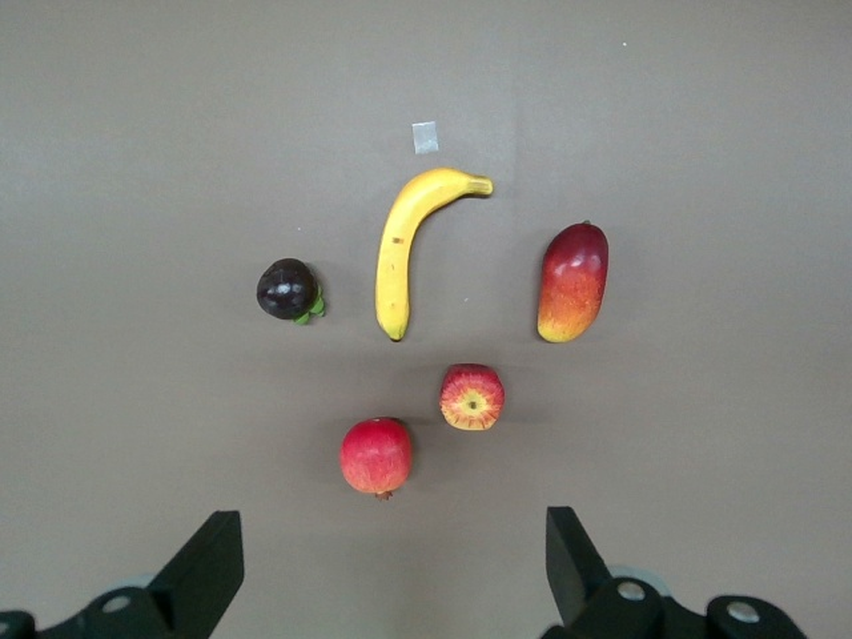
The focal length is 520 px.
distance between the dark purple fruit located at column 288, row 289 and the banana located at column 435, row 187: 17.6 centimeters
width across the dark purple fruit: 6.1 centimeters
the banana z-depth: 50.5 centimeters
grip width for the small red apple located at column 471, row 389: 6.3 centimeters
